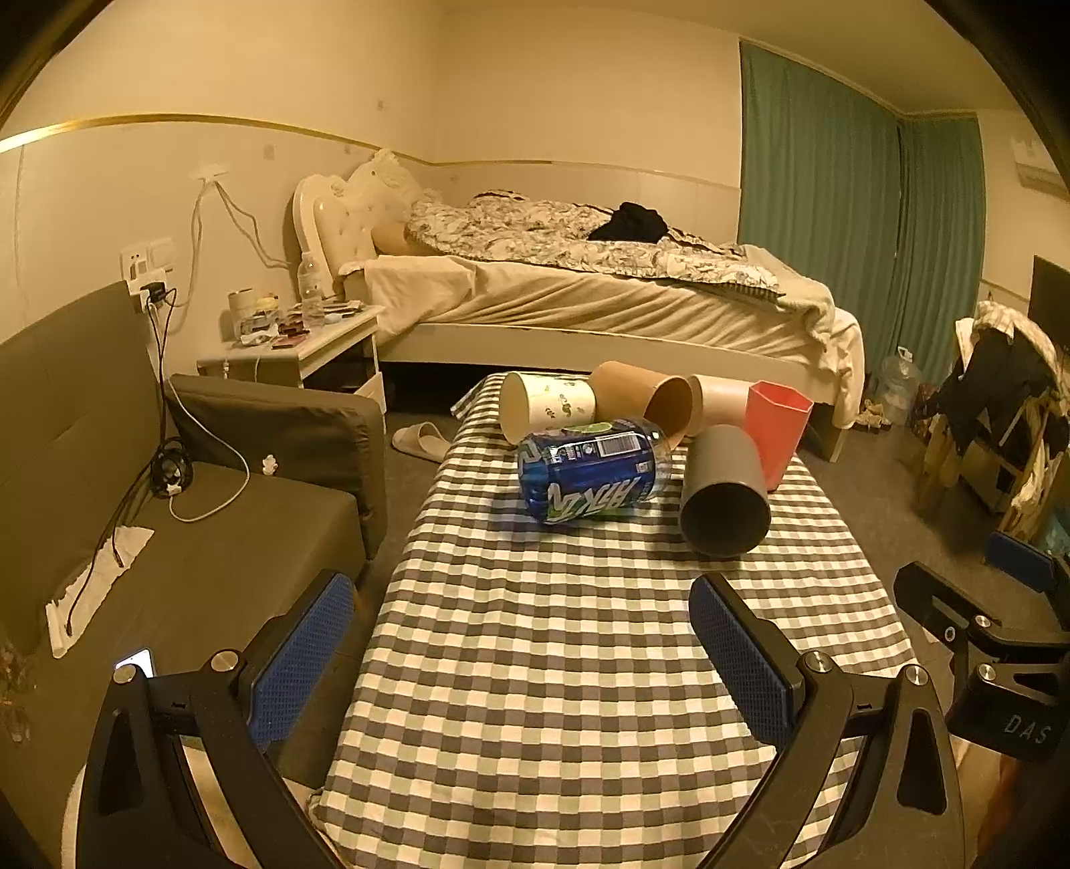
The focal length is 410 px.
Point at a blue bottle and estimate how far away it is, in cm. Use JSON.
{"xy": [574, 472], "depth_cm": 28.1}
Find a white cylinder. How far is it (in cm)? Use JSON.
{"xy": [533, 402], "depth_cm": 37.0}
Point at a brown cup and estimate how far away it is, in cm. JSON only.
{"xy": [626, 390], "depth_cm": 37.7}
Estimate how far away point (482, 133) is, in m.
2.073
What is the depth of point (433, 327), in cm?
128.8
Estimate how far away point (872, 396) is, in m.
1.862
